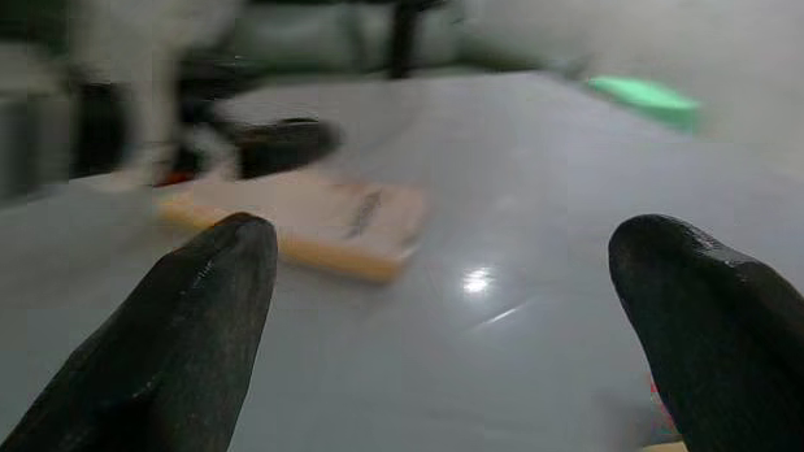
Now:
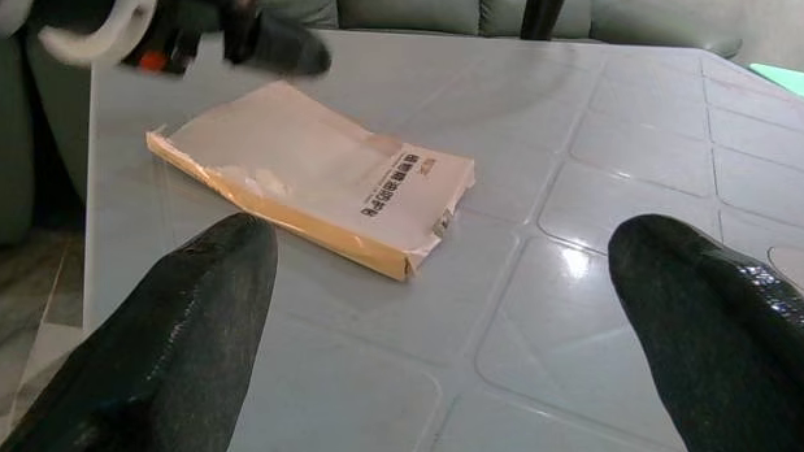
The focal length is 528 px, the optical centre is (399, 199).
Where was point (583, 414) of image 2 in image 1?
[427, 405]
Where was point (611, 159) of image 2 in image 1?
[457, 182]
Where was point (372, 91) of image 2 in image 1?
hidden
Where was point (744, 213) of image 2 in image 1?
[568, 213]
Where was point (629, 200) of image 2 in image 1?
[472, 216]
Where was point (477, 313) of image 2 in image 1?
[335, 336]
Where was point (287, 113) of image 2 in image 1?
hidden
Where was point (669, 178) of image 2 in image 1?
[507, 192]
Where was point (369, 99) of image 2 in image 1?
hidden
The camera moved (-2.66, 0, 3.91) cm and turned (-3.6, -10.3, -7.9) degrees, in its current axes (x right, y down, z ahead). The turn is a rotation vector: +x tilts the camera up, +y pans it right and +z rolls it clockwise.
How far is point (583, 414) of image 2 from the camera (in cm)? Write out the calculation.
Same point in image 1: (427, 405)
Lens distortion: small
Corrected for the turn = (427, 405) rotated by (3.6, 10.3, 7.9) degrees = (495, 380)
Shift in x = 495 - 583 = -88 px
Pixels from centre = 495 - 399 = 96 px
Depth = (focal length * move right - pixels from centre * move ahead) / shift = (528 * (-2.66) - 96 * 3.91) / (-88) = (-1404.48 - 375.36) / (-88) = -1779.84 / (-88) = 20.2 cm
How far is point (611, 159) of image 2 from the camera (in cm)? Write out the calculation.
Same point in image 1: (457, 182)
Lens distortion: small
Corrected for the turn = (457, 182) rotated by (3.6, 10.3, 7.9) degrees = (560, 163)
Shift in x = 560 - 611 = -51 px
Pixels from centre = 560 - 399 = 161 px
Depth = (focal length * move right - pixels from centre * move ahead) / shift = (528 * (-2.66) - 161 * 3.91) / (-51) = (-1404.48 - 629.51) / (-51) = -2033.99 / (-51) = 39.9 cm
